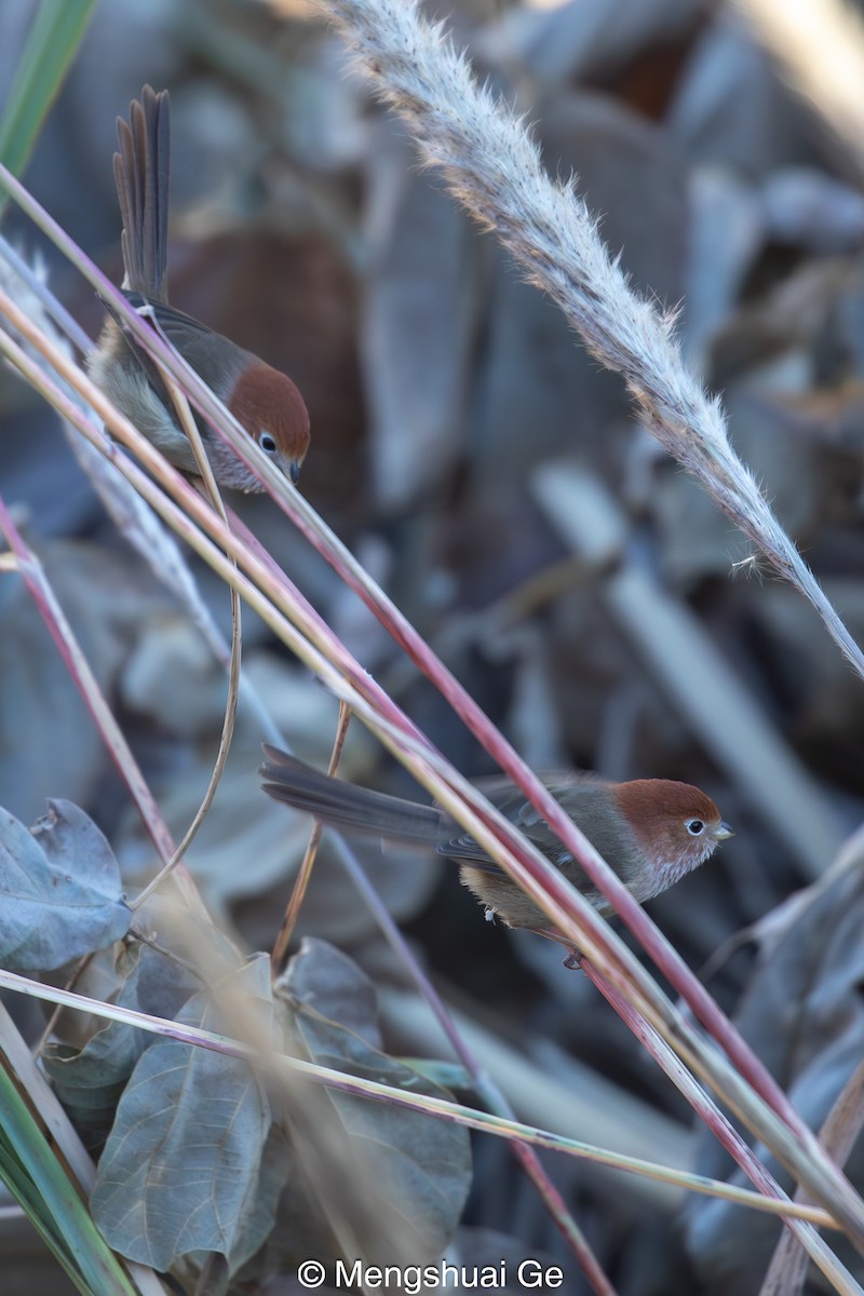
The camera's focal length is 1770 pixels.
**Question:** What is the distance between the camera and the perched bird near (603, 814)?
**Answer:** The camera is 0.448 m from the perched bird near (603, 814).

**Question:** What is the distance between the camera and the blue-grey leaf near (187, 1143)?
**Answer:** The camera is 0.449 m from the blue-grey leaf near (187, 1143).

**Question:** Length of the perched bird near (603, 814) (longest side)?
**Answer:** I make the perched bird near (603, 814) about 0.116 m.

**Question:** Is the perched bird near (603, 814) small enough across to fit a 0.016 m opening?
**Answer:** nope

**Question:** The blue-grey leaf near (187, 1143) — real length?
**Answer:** That's around 0.082 m.

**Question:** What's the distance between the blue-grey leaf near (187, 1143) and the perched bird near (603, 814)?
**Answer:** Roughly 0.135 m in a straight line.

